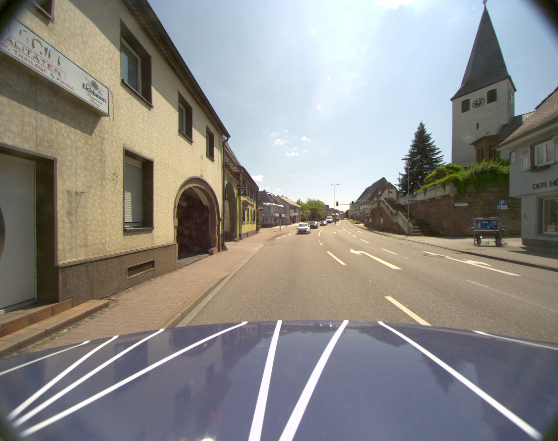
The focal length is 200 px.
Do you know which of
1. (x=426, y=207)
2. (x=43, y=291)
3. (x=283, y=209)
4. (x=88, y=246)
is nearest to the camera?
(x=43, y=291)

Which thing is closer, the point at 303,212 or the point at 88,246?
the point at 88,246

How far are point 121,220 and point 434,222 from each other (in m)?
26.6

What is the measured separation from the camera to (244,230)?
17.8 m

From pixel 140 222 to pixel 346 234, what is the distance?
2259cm

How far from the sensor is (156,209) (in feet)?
16.7

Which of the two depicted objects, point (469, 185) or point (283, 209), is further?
point (283, 209)

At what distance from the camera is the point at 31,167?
2.58m

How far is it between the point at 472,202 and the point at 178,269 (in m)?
23.5

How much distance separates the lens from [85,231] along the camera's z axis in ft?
10.8

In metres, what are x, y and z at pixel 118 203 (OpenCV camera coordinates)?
(-3.27, -0.39, 3.98)

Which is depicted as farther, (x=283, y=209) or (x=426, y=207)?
(x=283, y=209)

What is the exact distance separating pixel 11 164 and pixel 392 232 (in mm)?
32099

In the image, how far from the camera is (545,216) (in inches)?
388

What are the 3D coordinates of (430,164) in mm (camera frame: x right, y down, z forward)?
(26325, -10145, 34340)

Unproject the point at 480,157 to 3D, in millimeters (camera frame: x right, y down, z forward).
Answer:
(21114, -6848, 20658)

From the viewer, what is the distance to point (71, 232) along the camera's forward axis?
3.07m

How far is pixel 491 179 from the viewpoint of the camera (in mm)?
16981

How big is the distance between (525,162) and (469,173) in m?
8.99

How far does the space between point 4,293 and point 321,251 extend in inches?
401

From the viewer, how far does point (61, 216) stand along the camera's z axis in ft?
9.62

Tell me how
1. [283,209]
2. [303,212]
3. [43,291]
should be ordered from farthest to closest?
[303,212] → [283,209] → [43,291]

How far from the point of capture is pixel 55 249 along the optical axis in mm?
2849
